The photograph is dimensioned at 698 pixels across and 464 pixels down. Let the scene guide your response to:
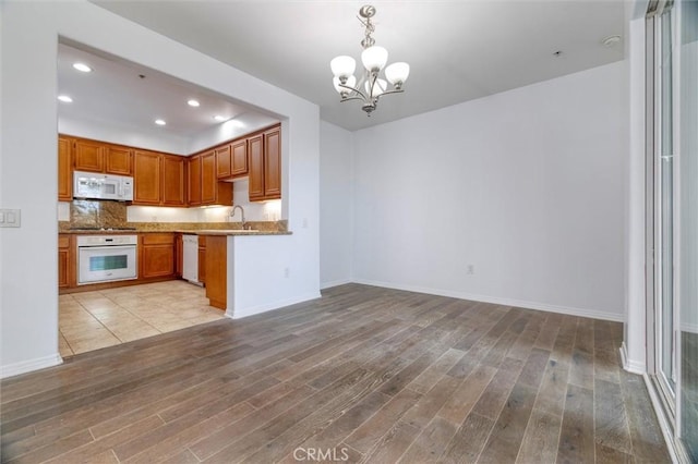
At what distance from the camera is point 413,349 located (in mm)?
2504

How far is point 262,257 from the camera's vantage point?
364 cm

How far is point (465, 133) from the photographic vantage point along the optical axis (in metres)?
4.25

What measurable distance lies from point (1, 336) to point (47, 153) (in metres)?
1.28

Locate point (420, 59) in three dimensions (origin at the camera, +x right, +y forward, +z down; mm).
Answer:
(750, 3131, -1815)

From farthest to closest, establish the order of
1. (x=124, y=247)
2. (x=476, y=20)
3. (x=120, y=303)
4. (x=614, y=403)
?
1. (x=124, y=247)
2. (x=120, y=303)
3. (x=476, y=20)
4. (x=614, y=403)

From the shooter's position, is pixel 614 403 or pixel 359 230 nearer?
pixel 614 403

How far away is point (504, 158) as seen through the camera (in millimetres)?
3920

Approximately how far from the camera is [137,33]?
2.57 meters

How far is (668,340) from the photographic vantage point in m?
1.83

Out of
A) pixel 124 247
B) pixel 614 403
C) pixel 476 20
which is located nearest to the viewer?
pixel 614 403

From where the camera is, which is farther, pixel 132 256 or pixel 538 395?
pixel 132 256

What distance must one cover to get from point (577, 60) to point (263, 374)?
4.27m

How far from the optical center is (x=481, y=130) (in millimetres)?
4105

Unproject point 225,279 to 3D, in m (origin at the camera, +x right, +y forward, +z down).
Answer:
(-1.45, 3.50, 0.56)

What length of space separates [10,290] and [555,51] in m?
4.99

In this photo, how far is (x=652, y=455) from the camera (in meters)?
1.34

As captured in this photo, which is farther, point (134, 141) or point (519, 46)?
point (134, 141)

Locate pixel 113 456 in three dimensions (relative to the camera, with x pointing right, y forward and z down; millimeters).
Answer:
(-1031, 1309, 988)

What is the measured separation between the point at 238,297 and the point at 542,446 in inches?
115

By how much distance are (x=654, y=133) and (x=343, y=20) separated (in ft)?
7.93

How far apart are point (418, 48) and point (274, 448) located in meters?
3.36

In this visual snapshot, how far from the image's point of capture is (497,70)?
3377 mm
